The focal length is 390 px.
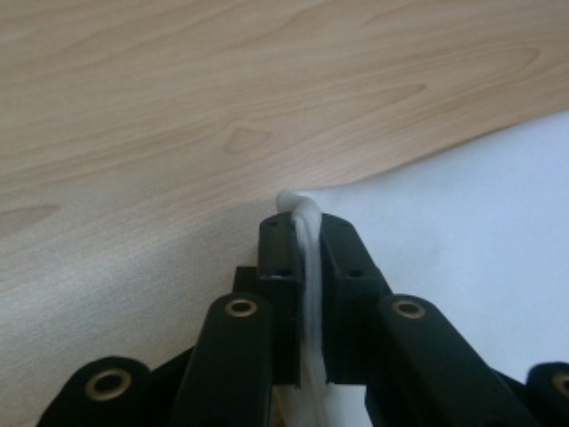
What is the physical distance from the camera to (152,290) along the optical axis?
0.399 feet

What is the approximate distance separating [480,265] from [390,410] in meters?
0.092

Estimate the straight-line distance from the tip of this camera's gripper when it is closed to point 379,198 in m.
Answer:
0.048

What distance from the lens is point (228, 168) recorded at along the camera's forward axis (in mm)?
149

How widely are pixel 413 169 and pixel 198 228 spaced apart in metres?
0.094

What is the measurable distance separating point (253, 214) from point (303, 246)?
50mm

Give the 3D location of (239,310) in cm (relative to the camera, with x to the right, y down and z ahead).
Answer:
(-0.8, 1.8, 7.0)

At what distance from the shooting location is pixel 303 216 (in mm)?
107

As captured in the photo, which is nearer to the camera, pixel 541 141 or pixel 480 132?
pixel 541 141

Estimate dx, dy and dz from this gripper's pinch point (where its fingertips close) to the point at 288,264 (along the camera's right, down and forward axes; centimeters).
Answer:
(-0.3, 0.3, -3.1)

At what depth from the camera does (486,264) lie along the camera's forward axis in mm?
139

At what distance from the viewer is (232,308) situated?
0.071 meters

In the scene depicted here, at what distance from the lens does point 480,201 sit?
15.5 centimetres

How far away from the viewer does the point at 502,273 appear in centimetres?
13.9

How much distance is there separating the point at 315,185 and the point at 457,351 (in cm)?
10.2

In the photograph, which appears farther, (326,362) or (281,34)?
(281,34)

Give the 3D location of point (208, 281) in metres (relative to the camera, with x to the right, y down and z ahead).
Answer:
(-0.025, 0.023, 0.128)

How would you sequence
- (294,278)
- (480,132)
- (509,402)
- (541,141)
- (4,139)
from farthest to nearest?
(480,132)
(541,141)
(4,139)
(294,278)
(509,402)

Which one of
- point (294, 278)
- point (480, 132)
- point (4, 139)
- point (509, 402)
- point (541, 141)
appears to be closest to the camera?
point (509, 402)

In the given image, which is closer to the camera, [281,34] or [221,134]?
[221,134]

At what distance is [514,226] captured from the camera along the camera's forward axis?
0.154m

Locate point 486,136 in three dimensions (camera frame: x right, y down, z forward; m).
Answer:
(0.096, -0.037, 0.189)

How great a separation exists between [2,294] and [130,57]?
4.14 inches

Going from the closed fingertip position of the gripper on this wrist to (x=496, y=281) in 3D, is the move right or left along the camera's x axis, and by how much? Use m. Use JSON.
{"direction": "right", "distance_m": 0.069}

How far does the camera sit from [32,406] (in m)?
0.100

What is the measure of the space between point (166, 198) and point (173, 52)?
0.239ft

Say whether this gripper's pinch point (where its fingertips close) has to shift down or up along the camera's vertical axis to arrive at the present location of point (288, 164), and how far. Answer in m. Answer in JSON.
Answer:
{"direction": "up", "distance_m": 0.027}
